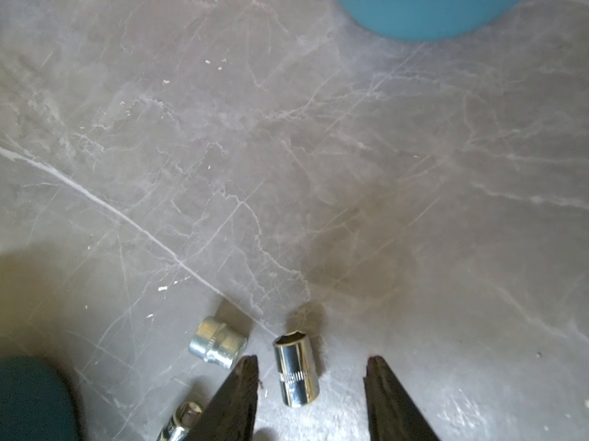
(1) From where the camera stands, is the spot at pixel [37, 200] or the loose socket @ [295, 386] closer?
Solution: loose socket @ [295, 386]
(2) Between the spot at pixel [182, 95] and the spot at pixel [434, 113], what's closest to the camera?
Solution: spot at pixel [434, 113]
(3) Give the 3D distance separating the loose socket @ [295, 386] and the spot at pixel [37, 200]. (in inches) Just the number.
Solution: 8.1
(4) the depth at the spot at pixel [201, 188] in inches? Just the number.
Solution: 5.9
